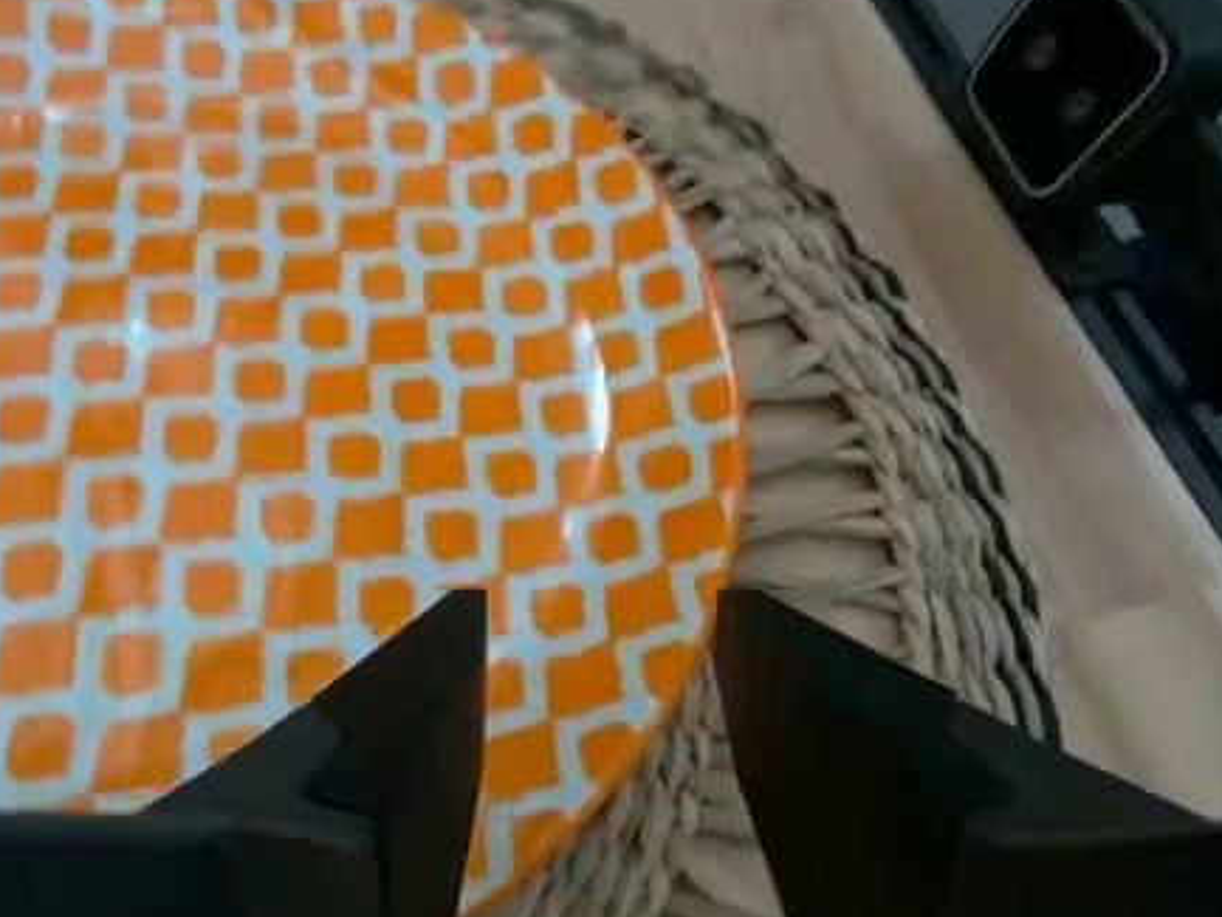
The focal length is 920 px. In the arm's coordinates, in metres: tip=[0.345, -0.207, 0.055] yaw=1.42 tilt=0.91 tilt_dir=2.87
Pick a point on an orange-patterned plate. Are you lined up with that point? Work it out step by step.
Orange-patterned plate: at (165, 337)
Where the gripper would land, going straight down: (553, 722)
Offset right in the picture ≈ -0.072 m
Offset up in the picture ≈ 0.071 m
Picture right, in the arm's axes = (cos(yaw), sin(yaw)) = (cos(1.42), sin(1.42)) = (0.150, 0.989)
Picture up, in the arm's axes = (-sin(yaw), cos(yaw)) = (-0.989, 0.150)
Move = offset right × picture right + offset up × picture up = -0.072 × (0.150, 0.989) + 0.071 × (-0.989, 0.150) = (-0.081, -0.061) m
Goal = tip + move = (0.345, -0.207) + (-0.081, -0.061) = (0.264, -0.268) m
Distance to move = √((-0.081)² + (-0.061)²) = 0.101 m
Lined up (within 0.02 m)? 0.101 ≥ 0.02, so no
